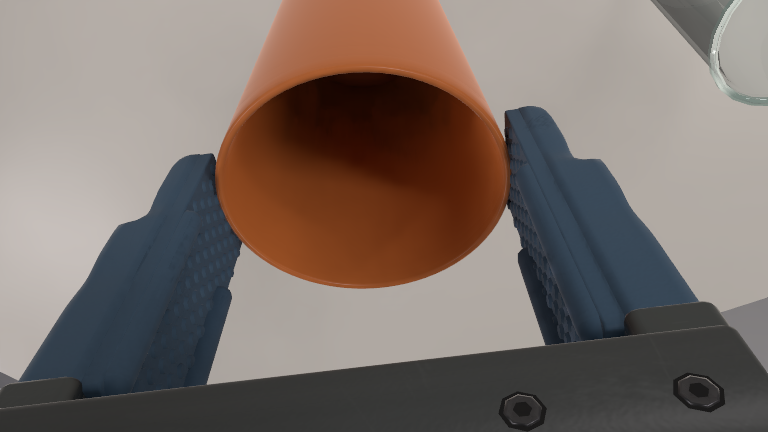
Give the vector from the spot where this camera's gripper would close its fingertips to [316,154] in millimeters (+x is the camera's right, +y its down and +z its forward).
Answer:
(-18, -11, 47)

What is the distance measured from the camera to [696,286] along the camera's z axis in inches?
21.53

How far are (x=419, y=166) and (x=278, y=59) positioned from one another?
72mm

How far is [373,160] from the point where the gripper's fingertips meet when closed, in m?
0.05

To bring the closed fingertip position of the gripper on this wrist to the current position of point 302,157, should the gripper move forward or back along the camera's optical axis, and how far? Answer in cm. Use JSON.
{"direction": "forward", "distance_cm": 4.1}

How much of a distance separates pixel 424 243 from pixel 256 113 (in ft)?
0.21

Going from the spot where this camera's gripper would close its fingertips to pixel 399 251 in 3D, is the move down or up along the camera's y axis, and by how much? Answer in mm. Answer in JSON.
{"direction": "down", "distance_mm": 21}

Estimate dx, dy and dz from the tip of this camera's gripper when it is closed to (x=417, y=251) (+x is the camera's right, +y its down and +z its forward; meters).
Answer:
(0.015, 0.021, 0.021)

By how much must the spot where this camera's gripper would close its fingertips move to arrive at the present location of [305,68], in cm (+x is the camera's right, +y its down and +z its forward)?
(-1.2, -2.1, -3.0)

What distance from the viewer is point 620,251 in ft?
0.30

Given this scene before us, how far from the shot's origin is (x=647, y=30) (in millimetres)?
364

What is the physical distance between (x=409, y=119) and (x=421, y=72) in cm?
8.9

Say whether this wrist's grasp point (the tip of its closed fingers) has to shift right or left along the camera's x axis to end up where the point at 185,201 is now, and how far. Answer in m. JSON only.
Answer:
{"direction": "left", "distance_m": 0.039}

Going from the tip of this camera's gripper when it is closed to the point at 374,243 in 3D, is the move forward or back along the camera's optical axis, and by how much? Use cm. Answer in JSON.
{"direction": "forward", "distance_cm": 2.7}

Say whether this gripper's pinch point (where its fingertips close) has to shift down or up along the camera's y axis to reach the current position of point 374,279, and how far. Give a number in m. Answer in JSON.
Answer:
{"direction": "down", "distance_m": 0.029}

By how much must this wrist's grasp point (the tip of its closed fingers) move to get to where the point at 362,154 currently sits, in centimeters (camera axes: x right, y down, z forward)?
(-0.3, -1.2, 5.4)

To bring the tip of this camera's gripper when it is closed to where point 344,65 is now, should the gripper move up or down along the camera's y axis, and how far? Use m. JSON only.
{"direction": "up", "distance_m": 0.021}

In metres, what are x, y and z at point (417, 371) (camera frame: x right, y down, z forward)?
(0.004, 0.018, 0.066)

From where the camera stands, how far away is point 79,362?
0.09 metres

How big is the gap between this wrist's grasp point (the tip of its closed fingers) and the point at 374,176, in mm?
47
